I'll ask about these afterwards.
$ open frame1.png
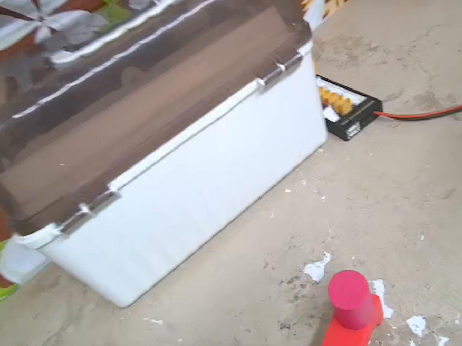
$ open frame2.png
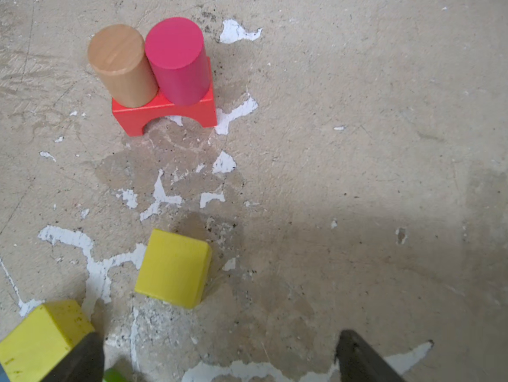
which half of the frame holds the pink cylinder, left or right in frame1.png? right
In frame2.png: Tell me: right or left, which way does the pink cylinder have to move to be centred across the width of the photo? right
